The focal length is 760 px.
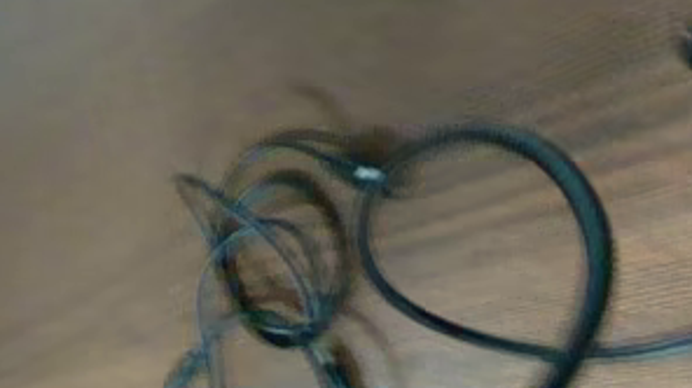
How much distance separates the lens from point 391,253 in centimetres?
30.1

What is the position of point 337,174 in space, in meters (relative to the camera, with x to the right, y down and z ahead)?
(-0.003, -0.007, 0.316)

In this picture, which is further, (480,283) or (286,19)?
(286,19)

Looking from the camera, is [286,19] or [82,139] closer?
[286,19]

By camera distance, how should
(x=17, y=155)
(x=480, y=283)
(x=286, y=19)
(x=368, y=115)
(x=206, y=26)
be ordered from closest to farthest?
(x=480, y=283) < (x=368, y=115) < (x=286, y=19) < (x=206, y=26) < (x=17, y=155)

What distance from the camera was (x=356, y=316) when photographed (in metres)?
0.315

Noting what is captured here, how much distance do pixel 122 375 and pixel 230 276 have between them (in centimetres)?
12.5

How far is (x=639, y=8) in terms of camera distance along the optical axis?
23.1 centimetres

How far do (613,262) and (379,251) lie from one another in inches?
3.86

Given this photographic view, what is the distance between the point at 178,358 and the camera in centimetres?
40.4

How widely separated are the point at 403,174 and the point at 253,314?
0.369ft

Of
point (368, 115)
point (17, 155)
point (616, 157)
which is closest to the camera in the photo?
point (616, 157)

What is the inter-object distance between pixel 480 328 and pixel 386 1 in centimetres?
12.9

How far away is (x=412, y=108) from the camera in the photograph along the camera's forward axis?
29.1cm

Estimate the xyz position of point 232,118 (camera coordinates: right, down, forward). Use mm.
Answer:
(-52, -34, 364)

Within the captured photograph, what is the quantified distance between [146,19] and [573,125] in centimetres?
24.9

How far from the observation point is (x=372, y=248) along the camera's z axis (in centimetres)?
30.7

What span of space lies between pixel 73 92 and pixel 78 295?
12.3cm

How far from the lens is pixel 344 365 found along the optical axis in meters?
0.320

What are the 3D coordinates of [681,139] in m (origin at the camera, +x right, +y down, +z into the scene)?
(0.099, -0.016, 0.223)

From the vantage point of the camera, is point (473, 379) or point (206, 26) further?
point (206, 26)

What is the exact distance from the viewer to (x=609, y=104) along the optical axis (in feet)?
0.781

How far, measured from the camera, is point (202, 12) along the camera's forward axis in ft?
1.235
